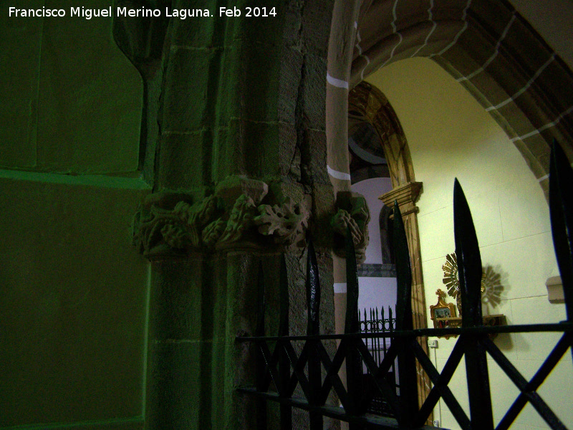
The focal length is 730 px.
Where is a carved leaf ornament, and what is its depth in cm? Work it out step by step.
Pixel: (217, 222)
Edge pixels: (134, 228), (309, 215)
Apparent size = √((309 − 134)² + (228 − 215)²) = 175 px
Real size ≈ 59.4 cm
Distance = focal length × real size / apparent size = 730 × 59.4 / 175 = 247.8 cm
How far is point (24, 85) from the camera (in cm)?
263.3
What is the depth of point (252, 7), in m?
2.640
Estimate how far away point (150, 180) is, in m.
2.707
